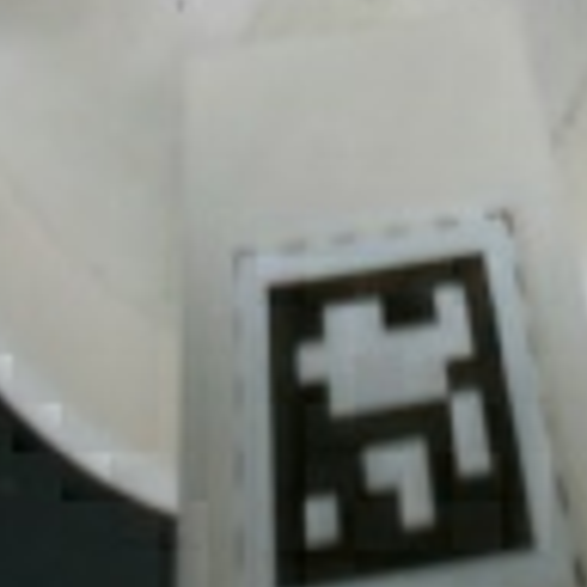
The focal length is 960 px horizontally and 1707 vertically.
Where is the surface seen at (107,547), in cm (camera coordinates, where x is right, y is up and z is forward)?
(-2.9, -2.2, 15.2)

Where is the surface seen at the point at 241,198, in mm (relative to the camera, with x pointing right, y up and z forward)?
(-5, 5, 92)

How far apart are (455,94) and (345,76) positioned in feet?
0.040

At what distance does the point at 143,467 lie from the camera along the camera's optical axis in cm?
11.5

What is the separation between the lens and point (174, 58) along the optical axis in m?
0.128

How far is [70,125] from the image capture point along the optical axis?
12.9cm

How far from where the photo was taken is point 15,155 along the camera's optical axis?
0.129 m

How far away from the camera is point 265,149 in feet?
0.322

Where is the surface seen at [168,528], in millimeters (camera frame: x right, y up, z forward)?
(-19, -20, 151)

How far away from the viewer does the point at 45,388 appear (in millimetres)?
115

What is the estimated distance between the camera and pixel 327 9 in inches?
4.98

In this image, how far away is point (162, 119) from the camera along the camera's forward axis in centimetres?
12.9

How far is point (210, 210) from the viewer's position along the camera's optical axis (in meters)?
0.092
